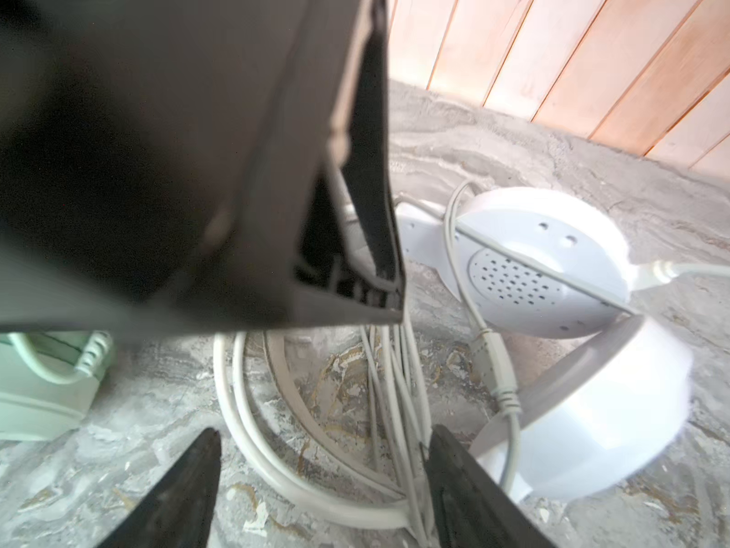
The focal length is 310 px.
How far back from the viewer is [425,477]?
17.4 centimetres

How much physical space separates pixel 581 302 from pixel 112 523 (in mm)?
260

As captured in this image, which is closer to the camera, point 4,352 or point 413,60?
point 4,352

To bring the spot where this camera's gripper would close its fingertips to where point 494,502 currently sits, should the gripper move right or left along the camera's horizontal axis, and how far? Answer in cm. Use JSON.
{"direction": "right", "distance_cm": 4.2}

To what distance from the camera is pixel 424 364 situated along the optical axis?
215mm

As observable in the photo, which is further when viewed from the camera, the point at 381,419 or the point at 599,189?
the point at 599,189

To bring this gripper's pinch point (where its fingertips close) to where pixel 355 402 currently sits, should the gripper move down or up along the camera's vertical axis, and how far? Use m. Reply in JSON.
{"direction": "down", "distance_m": 0.026}

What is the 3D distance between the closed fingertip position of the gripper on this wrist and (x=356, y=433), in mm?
99

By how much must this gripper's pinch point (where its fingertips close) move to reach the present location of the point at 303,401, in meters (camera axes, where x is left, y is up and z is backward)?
(0.025, -0.025, -0.093)

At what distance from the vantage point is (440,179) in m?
0.316

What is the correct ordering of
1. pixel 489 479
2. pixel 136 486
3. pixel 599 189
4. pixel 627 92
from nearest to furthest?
pixel 489 479 → pixel 136 486 → pixel 599 189 → pixel 627 92

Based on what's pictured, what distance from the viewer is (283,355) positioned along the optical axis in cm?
19.8

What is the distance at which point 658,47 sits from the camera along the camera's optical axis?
0.362 metres

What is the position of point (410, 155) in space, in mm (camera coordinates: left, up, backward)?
(-44, 116, -327)

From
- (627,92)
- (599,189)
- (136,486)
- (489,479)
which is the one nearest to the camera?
(489,479)

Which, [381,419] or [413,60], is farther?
[413,60]

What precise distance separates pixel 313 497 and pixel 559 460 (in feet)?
0.374

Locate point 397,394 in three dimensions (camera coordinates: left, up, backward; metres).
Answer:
(-0.018, -0.070, -0.196)

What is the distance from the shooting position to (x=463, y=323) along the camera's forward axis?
237 millimetres

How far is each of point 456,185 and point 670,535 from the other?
257mm

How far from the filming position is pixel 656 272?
0.160 m

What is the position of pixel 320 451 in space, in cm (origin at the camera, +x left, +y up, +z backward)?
(2.7, -9.5, -17.6)

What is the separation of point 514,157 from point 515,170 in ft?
0.071

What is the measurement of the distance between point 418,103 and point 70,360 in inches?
15.61

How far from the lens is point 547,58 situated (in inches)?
15.25

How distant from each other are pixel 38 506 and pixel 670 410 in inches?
10.84

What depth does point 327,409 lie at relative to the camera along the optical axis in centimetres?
18.8
